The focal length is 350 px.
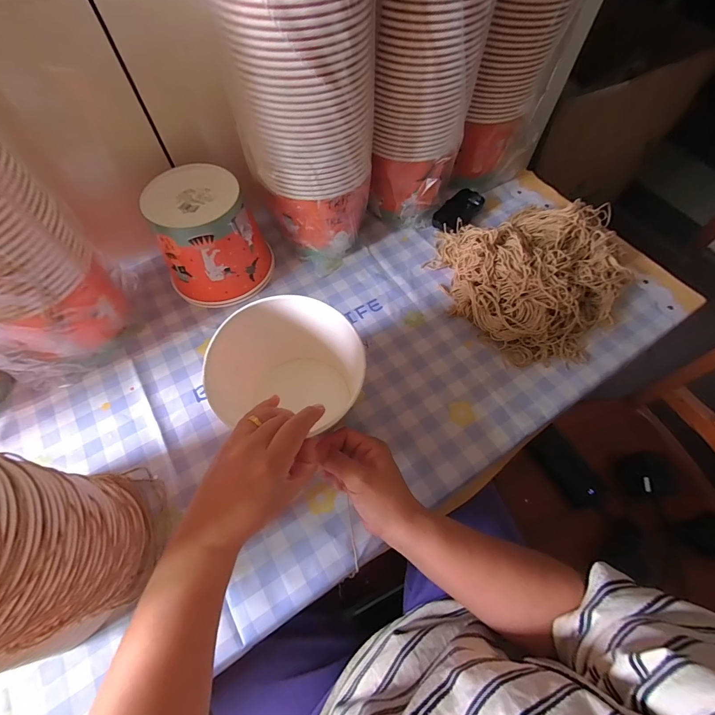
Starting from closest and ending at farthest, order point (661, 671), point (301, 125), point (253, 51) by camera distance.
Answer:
point (661, 671)
point (253, 51)
point (301, 125)

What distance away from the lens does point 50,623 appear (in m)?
0.29

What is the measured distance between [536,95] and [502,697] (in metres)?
0.75

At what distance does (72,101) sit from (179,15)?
15.39 inches

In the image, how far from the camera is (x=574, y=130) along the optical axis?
3.579ft

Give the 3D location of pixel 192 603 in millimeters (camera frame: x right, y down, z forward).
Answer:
(-116, 173, 248)

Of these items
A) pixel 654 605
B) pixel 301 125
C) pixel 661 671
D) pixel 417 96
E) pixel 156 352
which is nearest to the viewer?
pixel 661 671

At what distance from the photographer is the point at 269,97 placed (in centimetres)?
37.2

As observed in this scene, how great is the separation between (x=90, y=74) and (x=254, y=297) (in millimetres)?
624

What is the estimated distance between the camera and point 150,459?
1.469 feet

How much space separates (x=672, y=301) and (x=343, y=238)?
0.55 meters

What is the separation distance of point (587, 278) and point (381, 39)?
0.42 meters

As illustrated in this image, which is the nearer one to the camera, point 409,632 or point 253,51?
point 253,51

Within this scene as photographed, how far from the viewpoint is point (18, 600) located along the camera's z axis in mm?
256

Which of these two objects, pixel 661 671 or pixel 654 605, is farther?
pixel 654 605

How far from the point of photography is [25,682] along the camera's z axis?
34.7 centimetres

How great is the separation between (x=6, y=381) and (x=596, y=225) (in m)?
0.89

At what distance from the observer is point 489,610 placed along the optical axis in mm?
330

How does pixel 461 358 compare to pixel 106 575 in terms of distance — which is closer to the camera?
pixel 106 575

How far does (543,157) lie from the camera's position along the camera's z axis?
119.7 cm

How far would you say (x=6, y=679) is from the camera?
1.143 ft

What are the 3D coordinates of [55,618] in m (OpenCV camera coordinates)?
(-0.250, 0.217, 0.295)

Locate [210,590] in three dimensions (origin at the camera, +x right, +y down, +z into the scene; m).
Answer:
(-0.107, 0.170, 0.258)
